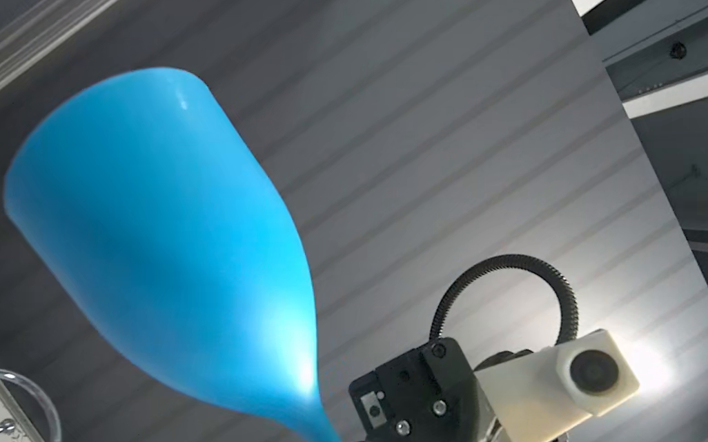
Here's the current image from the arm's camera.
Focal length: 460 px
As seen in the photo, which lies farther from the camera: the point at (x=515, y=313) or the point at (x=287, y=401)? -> point at (x=515, y=313)
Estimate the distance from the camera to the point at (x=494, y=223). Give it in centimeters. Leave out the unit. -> 68.6
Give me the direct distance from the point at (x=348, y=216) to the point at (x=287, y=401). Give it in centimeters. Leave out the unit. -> 52.9
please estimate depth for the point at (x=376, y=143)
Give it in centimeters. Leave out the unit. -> 67.5
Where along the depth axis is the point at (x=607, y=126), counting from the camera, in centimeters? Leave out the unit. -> 69.0
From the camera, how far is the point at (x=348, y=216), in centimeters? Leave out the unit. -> 67.5
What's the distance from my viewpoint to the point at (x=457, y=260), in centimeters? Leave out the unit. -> 68.5
